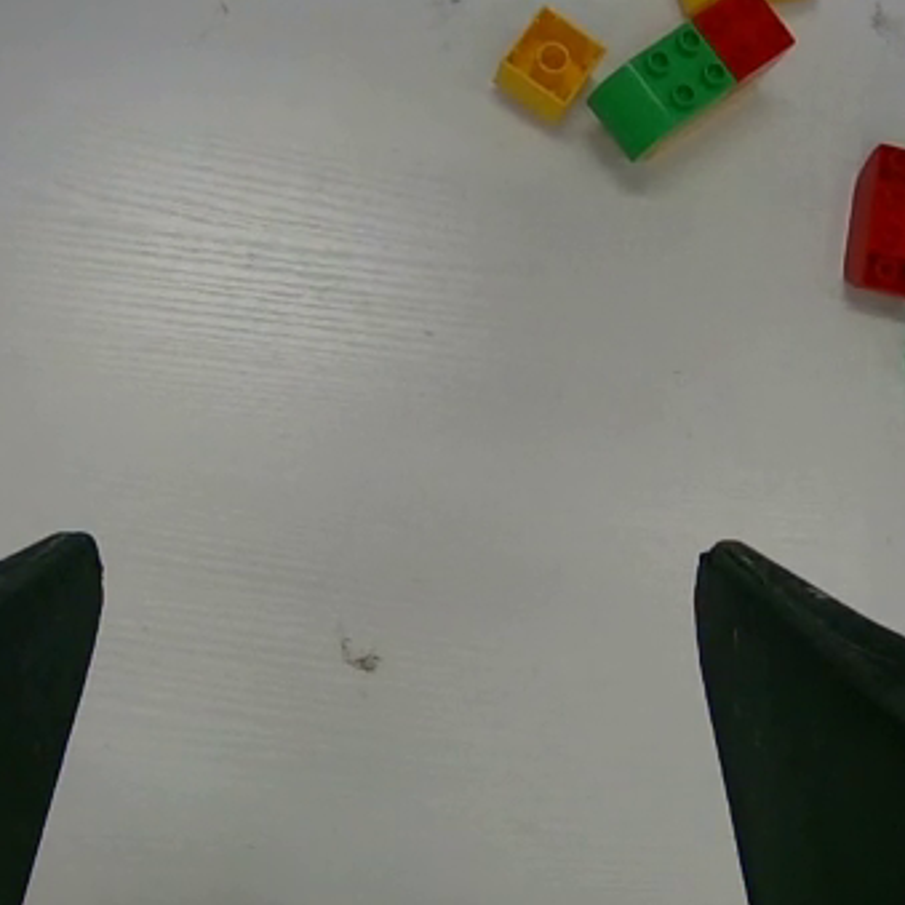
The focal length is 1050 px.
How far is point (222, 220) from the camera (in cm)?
41.1
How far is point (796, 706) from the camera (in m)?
0.11
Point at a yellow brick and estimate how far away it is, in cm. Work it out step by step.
Location: (548, 65)
Edge pixels: (521, 102), (578, 28)
Apparent size = √((578 − 521)² + (102 − 28)²) = 93 px
Physical size ≈ 3.8 cm
Depth = focal length × physical size ÷ apparent size = 1050 × 3.8 ÷ 93 = 42.9 cm
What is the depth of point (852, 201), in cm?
44.2
